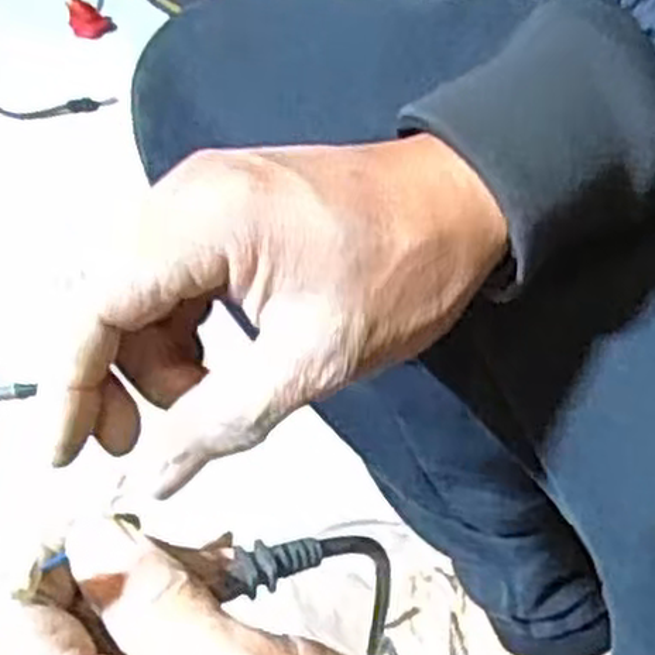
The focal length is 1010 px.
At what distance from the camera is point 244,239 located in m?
0.27

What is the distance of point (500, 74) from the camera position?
0.31 metres

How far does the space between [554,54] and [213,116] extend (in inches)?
7.70

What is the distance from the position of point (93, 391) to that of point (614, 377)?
188 millimetres

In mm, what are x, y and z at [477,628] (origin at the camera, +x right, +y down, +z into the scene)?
(97, 192, 666)

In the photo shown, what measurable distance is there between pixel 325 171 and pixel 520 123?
0.06 metres

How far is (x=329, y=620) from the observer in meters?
0.71

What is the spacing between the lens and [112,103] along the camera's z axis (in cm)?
99.1

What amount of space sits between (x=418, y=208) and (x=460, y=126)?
0.112ft

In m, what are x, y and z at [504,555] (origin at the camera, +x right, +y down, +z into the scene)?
(0.102, 0.130, 0.593)

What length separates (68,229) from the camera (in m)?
0.94

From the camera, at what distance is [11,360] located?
34.26 inches

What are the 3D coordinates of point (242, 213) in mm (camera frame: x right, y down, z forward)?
(-23, -31, 270)

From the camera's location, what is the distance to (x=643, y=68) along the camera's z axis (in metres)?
0.30

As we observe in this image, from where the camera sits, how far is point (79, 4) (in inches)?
40.02

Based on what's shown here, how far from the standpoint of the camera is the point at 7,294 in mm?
904
